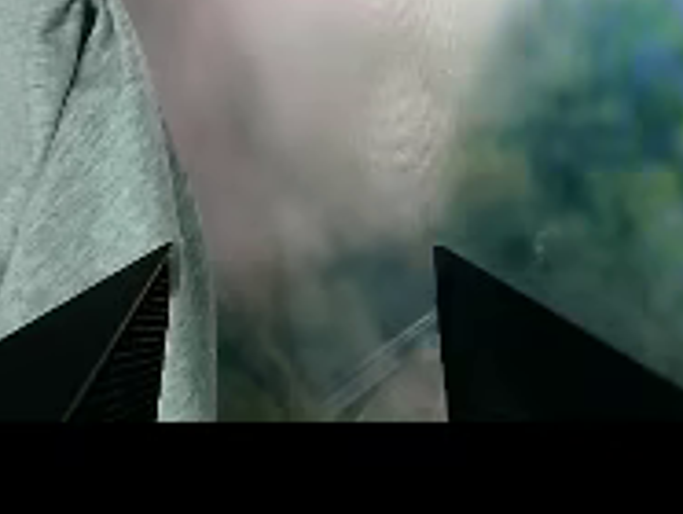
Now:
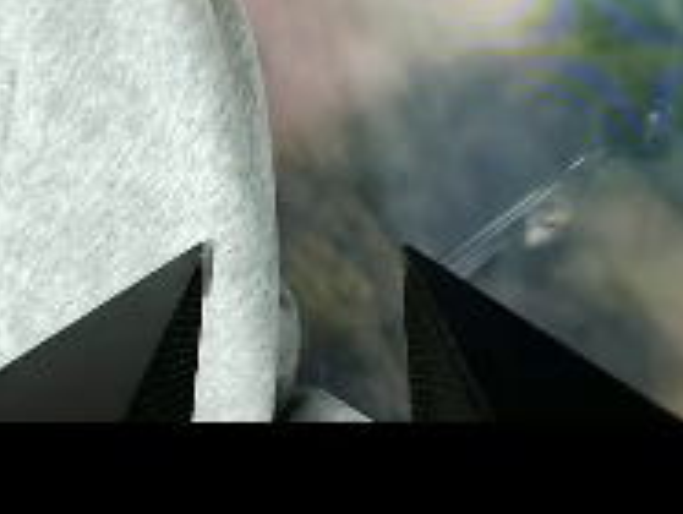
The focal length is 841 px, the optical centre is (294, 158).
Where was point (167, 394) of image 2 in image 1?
on the gripper
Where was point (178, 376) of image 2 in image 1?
on the gripper
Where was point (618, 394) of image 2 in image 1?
on the gripper
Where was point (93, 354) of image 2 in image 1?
on the gripper
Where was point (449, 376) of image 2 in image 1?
on the gripper
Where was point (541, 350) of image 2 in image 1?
on the gripper
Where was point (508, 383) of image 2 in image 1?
on the gripper
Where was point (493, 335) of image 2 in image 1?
on the gripper
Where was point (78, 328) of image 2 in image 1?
on the gripper
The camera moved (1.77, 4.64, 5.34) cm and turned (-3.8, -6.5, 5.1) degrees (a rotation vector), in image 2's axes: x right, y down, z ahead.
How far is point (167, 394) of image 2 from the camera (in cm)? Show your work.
Match in image 1: it moves with the camera, so can't triangulate
Depth ≈ 16.2 cm
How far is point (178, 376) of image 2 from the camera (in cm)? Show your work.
Match in image 1: it moves with the camera, so can't triangulate
Depth ≈ 17.1 cm
